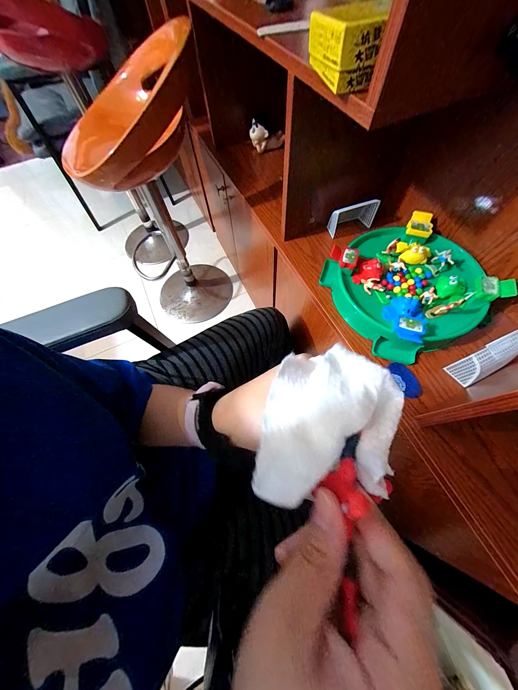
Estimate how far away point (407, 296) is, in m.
0.466
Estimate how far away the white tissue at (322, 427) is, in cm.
12.2
